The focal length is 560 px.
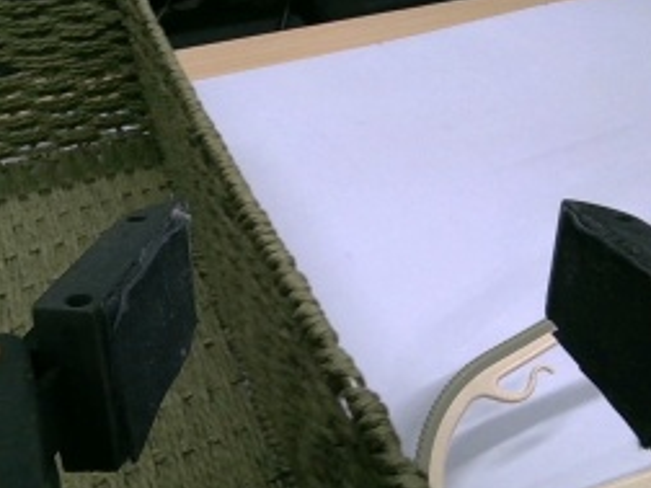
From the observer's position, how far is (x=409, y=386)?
26.1cm

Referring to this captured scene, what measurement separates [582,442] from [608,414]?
2.2cm

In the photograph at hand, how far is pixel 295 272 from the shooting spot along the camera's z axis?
150 mm

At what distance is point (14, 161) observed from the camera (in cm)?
36.2

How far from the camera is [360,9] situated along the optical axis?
102.0 centimetres

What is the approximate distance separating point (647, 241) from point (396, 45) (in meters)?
0.46

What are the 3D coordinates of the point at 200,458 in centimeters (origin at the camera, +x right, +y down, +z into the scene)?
(-5.1, 8.7, 22.9)

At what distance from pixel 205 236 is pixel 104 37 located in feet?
0.55

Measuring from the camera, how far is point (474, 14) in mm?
589

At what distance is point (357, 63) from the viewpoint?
0.48 metres

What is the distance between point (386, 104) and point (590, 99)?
6.69 inches

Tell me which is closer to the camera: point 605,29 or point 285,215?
point 285,215

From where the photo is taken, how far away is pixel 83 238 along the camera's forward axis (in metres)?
0.32

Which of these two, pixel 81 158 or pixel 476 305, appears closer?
pixel 476 305

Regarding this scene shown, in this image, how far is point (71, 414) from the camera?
75mm

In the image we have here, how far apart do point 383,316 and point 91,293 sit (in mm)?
225

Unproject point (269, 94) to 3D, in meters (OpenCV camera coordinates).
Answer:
(-0.043, -0.118, 0.441)

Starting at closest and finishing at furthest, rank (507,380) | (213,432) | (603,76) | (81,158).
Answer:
(213,432) < (507,380) < (81,158) < (603,76)

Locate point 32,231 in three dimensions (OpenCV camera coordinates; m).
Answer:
(-0.166, -0.007, 0.321)

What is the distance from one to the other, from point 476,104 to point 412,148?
85 mm

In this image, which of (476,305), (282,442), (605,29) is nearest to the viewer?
(282,442)

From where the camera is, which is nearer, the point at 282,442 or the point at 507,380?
the point at 282,442

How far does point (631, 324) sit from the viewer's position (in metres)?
0.08
